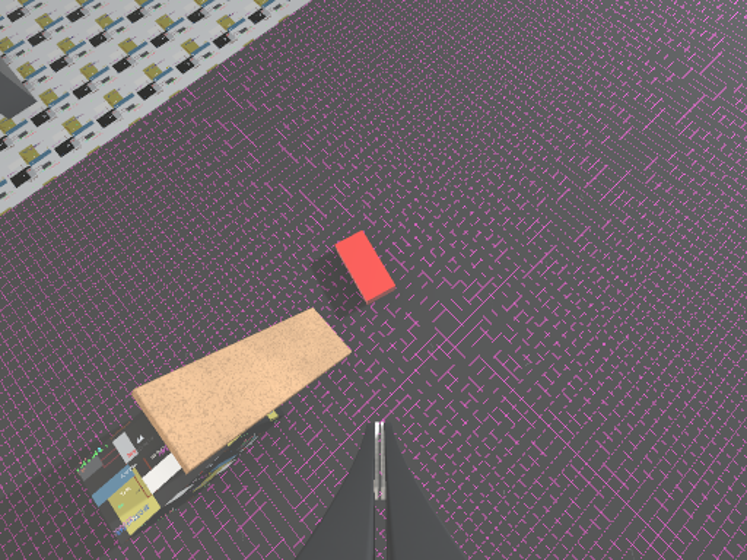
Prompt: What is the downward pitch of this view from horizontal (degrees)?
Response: approximately 75 degrees

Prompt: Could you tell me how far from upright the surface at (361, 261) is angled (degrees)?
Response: approximately 90 degrees

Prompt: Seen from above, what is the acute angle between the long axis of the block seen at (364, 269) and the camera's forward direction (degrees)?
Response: approximately 26 degrees

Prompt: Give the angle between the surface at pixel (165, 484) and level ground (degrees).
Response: approximately 0 degrees

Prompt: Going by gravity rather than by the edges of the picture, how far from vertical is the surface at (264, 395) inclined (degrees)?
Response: approximately 41 degrees

